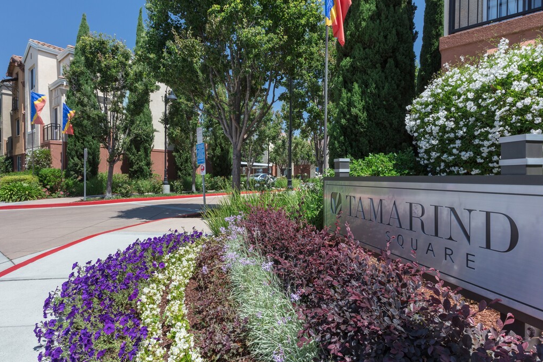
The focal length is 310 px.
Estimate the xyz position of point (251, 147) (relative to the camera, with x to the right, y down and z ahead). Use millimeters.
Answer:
(-2049, -3423, 31044)

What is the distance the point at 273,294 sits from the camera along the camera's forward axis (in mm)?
2890

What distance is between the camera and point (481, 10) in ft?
25.4

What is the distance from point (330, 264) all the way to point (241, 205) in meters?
3.85

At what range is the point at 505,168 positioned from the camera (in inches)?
107

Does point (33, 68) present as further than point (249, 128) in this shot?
Yes

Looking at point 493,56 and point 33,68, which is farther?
point 33,68

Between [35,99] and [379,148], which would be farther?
[35,99]

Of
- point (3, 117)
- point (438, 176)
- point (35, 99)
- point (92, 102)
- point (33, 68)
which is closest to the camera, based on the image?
point (438, 176)

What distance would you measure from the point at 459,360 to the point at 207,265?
11.4ft

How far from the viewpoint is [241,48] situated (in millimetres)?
11674

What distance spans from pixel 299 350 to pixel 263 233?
2018 millimetres

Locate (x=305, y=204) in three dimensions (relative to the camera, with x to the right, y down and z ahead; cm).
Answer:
(67, 46, 604)

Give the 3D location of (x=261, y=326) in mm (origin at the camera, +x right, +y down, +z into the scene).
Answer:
(-79, 1209, 2547)

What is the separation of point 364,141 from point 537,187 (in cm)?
649

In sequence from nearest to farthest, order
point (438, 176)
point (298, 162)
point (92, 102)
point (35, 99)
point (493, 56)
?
point (438, 176) < point (493, 56) < point (92, 102) < point (35, 99) < point (298, 162)

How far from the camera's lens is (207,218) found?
6.88m

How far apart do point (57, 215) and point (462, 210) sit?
47.2 ft

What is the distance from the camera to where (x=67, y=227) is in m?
9.88

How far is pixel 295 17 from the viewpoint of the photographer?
37.3 ft

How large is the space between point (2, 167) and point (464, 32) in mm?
37881

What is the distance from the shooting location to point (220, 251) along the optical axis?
4517mm

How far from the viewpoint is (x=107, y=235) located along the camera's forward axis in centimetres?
785
